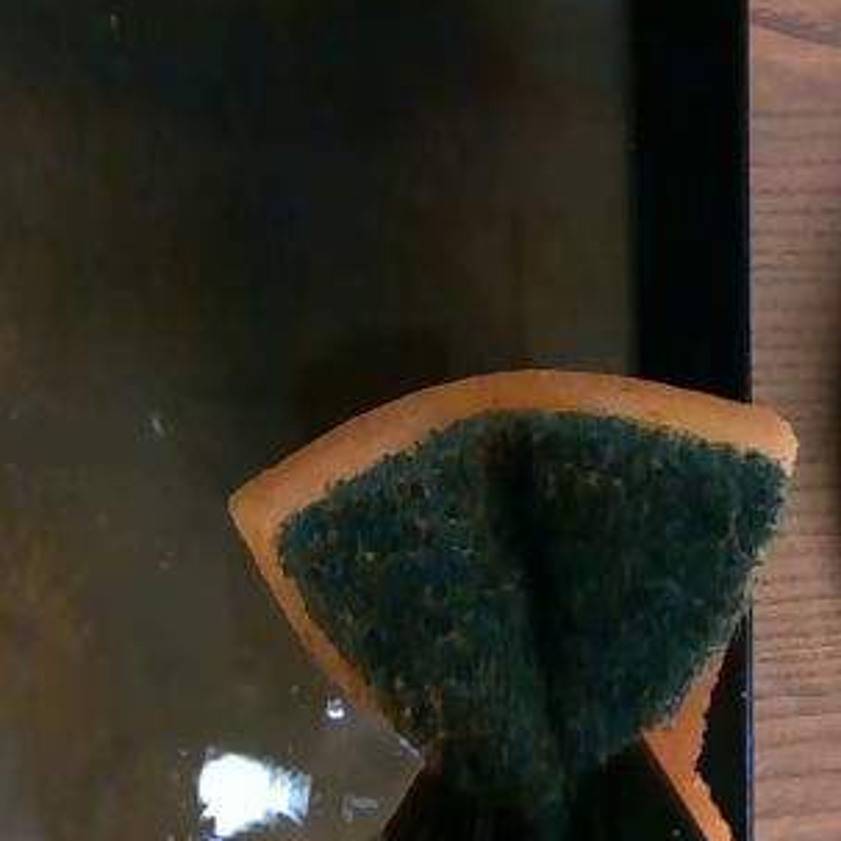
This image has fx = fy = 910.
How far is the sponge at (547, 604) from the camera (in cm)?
8.0
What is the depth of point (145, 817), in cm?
16.9
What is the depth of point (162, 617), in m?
0.17
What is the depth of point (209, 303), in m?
0.17
